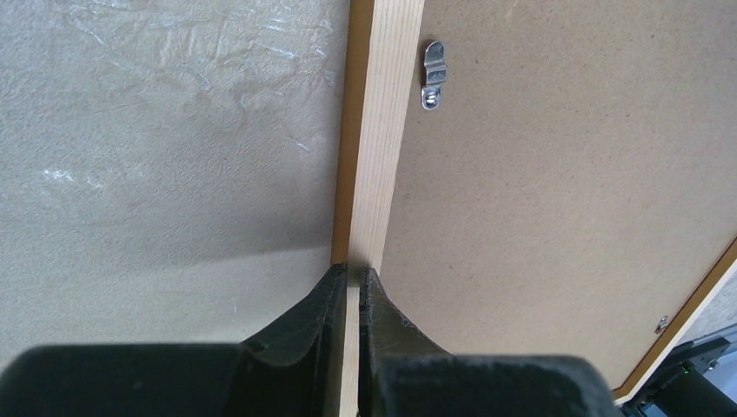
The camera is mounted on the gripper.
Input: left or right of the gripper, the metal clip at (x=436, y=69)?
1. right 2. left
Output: 1. right
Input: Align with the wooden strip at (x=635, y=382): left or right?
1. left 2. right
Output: 2. right
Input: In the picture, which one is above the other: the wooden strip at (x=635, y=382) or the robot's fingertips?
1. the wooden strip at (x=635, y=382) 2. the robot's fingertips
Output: 2. the robot's fingertips
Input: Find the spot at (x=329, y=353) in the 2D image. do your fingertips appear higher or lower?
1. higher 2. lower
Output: 1. higher
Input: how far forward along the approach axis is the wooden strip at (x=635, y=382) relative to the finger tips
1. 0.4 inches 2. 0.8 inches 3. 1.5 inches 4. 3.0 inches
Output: 3. 1.5 inches
